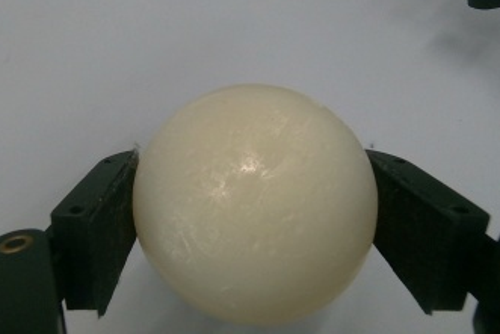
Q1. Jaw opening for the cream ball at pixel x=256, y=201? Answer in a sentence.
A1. The breadth of the cream ball at pixel x=256, y=201 is about 2.3 inches.

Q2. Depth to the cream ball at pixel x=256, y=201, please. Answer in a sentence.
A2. The picture puts the cream ball at pixel x=256, y=201 at a depth of 2.8 inches.

